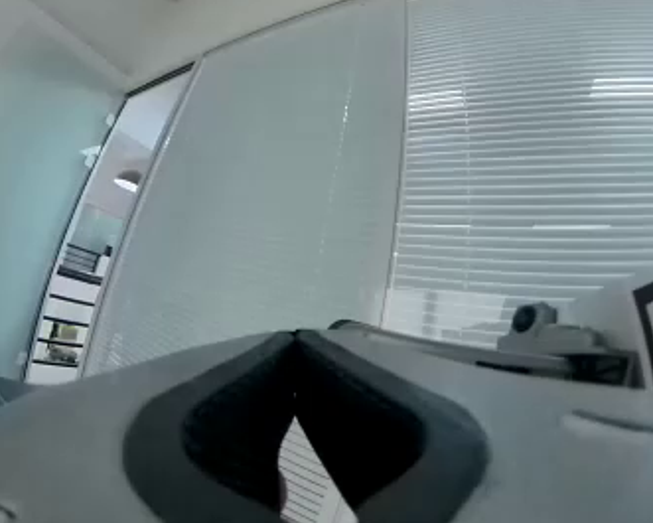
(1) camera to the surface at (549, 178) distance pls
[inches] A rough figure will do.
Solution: It's about 22 in away.
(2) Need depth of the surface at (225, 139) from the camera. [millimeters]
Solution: 1011 mm from the camera.
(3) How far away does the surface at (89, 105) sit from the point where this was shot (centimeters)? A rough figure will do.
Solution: I'd say 153 cm.
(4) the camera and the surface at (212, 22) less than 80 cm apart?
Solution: No
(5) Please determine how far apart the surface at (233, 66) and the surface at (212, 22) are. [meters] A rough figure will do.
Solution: Best guess: 0.69 m.
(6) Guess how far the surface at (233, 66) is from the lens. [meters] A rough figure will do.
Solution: 1.13 m or so.
